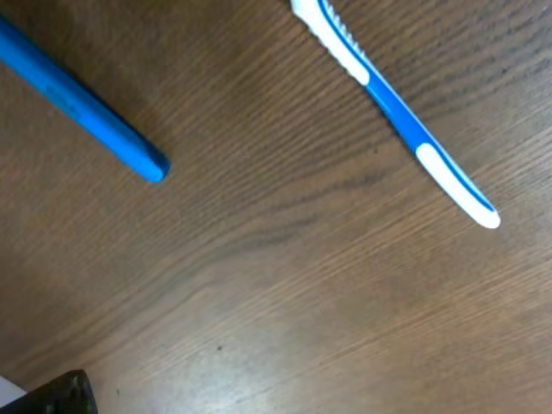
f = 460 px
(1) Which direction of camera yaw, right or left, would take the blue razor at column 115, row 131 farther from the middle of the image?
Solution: Right.
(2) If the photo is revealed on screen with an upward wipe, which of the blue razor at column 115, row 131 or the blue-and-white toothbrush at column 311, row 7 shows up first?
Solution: The blue razor.
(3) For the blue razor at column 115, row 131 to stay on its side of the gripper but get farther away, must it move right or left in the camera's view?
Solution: Left.
